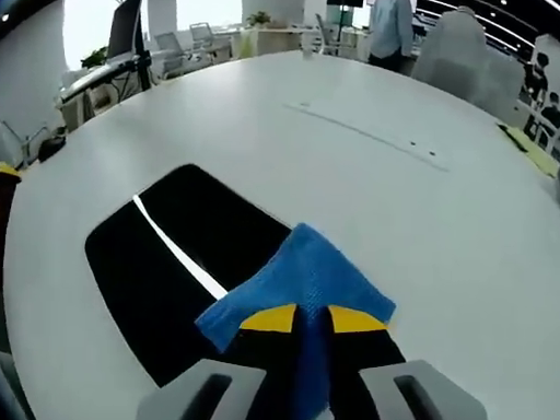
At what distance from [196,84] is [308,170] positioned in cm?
47.0

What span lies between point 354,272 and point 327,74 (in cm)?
60.6

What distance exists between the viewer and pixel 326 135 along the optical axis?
0.310 meters

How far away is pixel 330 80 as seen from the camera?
514 millimetres

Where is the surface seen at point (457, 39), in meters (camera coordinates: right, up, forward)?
(0.681, 0.674, 0.508)

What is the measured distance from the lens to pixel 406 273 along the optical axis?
0.162 meters

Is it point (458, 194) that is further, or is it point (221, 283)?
point (458, 194)

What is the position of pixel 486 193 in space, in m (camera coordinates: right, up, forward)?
(0.286, 0.021, 0.226)

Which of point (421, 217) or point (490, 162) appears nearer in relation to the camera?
point (421, 217)

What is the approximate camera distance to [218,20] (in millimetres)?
3583

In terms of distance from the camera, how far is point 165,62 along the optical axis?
202.1 centimetres

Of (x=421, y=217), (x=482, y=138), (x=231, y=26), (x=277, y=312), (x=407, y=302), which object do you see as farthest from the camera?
(x=231, y=26)

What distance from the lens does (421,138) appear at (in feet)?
1.038

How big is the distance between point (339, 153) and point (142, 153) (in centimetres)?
28.0

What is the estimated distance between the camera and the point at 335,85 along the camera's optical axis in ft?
1.580

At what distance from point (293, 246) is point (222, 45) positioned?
15.108 feet

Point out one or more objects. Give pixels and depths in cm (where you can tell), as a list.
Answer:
- cloth (293, 286): 12.2 cm
- mirror (172, 264)

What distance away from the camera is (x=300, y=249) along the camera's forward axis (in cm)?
13.6
